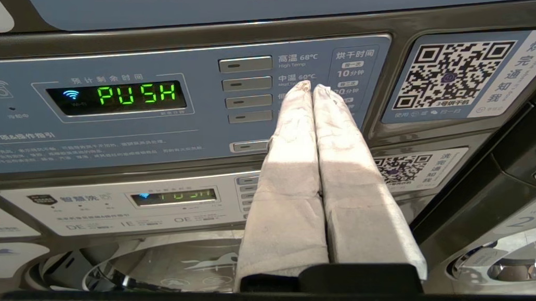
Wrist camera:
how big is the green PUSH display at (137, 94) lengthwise Roughly 7.0 centimetres.
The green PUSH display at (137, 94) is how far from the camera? Roughly 19.0 centimetres.
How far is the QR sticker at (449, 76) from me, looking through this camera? Roughly 22.4 centimetres.
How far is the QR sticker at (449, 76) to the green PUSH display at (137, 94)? Roughly 19.3 centimetres.
